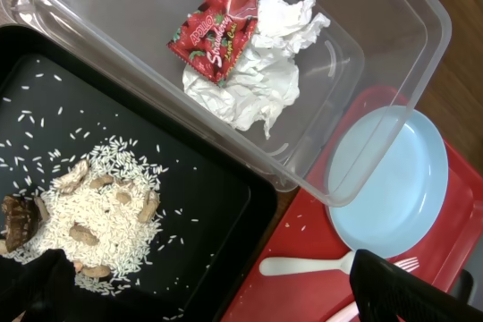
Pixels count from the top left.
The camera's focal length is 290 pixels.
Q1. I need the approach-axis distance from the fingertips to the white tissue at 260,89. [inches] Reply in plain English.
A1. Along where the gripper points, the separation between its tips and the white tissue at 260,89 is 8.5 inches.

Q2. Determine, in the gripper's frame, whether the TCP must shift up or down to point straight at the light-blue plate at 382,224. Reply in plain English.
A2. To aim directly at the light-blue plate at 382,224, the end effector must shift, in its own frame, down.

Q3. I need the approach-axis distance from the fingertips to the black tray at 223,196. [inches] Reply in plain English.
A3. Along where the gripper points, the separation between its tips and the black tray at 223,196 is 7.3 inches.

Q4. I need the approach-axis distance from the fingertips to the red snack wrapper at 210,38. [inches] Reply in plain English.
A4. Along where the gripper points, the separation between its tips and the red snack wrapper at 210,38 is 8.0 inches.

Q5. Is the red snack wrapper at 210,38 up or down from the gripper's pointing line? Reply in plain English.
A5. To aim directly at the red snack wrapper at 210,38, the end effector must shift, in its own frame, up.

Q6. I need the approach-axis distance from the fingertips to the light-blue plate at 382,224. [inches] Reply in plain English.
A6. Along where the gripper points, the separation between its tips and the light-blue plate at 382,224 is 8.9 inches.

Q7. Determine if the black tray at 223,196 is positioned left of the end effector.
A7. No

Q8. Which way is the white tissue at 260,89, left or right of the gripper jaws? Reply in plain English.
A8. Horizontally, the white tissue at 260,89 is offset from the gripper to the right.

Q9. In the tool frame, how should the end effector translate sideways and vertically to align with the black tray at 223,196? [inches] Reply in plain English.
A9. To center the black tray at 223,196 on the tool axis, the gripper moves 0.4 inches right and 3.7 inches down.

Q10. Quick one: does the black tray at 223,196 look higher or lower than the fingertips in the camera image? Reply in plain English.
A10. The black tray at 223,196 is higher in the camera image.

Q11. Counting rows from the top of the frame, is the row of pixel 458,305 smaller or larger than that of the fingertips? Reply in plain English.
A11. The row number is larger for pixel 458,305.

